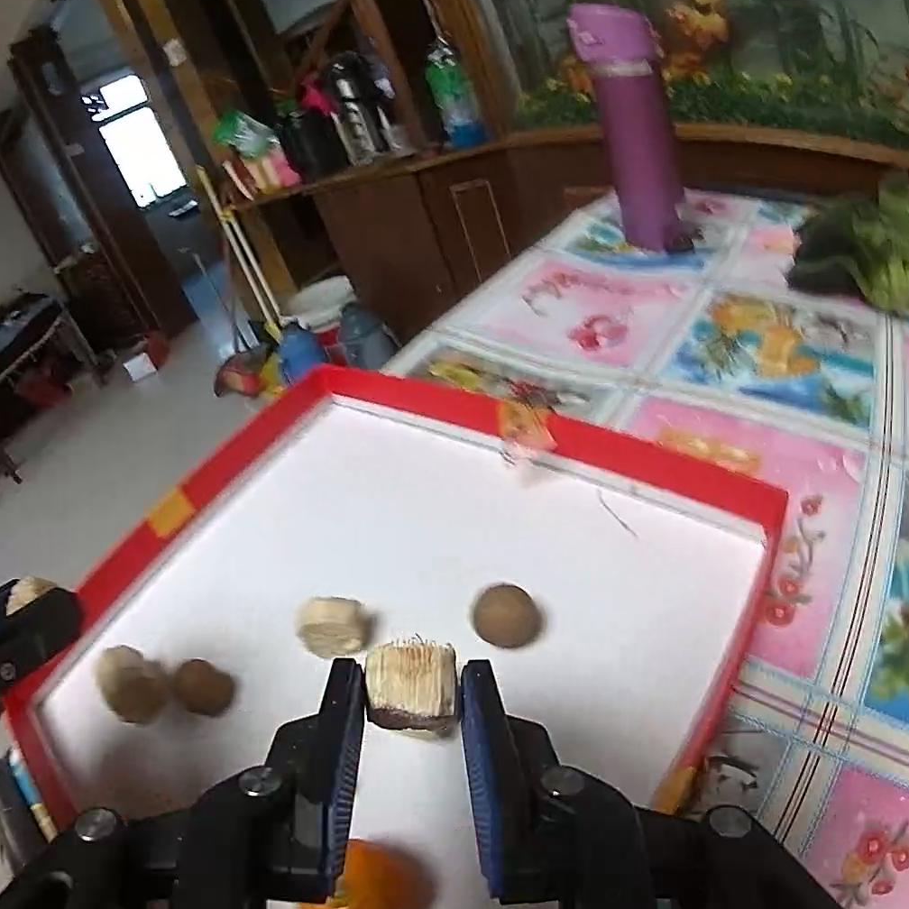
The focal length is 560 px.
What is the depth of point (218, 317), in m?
3.071
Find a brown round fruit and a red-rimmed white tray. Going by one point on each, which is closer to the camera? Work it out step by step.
Brown round fruit: at (505, 615), depth ≈ 17.6 cm
Red-rimmed white tray: at (374, 489), depth ≈ 26.0 cm
Depths: 17.6 < 26.0
Closer: brown round fruit
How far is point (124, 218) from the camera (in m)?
2.648
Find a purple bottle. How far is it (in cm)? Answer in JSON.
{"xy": [640, 134], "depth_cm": 31.6}
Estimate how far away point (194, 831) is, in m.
0.064
